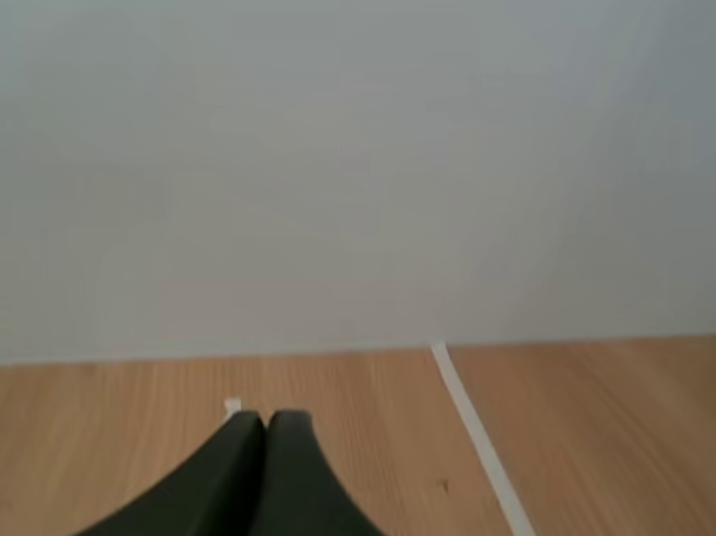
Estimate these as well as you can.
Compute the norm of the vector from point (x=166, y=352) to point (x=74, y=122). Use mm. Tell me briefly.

Between point (x=166, y=352) and point (x=74, y=122), the distance is 177 millimeters.

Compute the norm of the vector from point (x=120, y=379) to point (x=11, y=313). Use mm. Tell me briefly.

Between point (x=120, y=379) and point (x=11, y=313), the distance is 110 millimeters.

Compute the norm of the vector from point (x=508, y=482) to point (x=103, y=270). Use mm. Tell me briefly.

Between point (x=508, y=482) and point (x=103, y=270), the distance is 312 millimeters.

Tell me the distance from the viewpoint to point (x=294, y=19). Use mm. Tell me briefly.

The picture puts point (x=294, y=19) at a depth of 415 millimeters.

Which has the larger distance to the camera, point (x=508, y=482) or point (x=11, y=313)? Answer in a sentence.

Of the pair point (x=508, y=482) and point (x=11, y=313), the one farther out is point (x=11, y=313).

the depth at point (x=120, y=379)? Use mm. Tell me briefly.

Measured from the camera, point (x=120, y=379) is 447 millimeters away.

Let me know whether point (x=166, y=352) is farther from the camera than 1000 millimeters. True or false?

false

